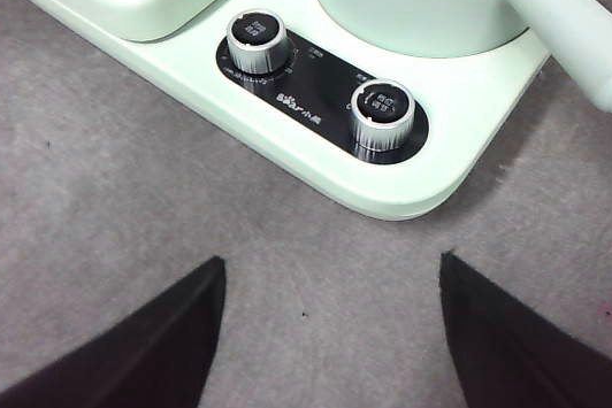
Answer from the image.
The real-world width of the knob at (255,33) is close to 3.3 cm.
